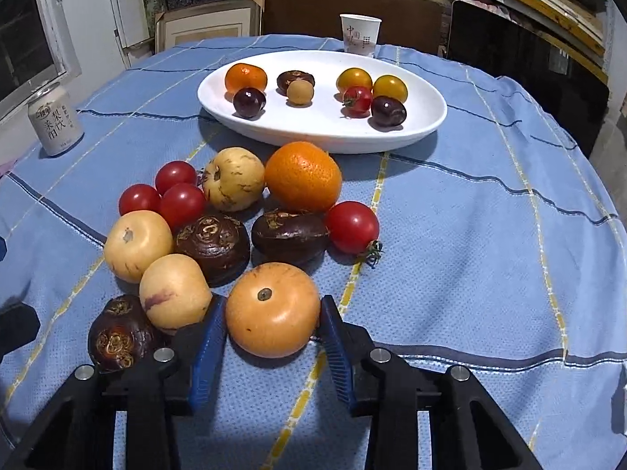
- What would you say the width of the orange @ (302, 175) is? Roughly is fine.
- 2 in.
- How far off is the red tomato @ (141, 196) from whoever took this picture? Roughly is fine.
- 7 in.
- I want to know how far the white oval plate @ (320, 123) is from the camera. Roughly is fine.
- 9 in.
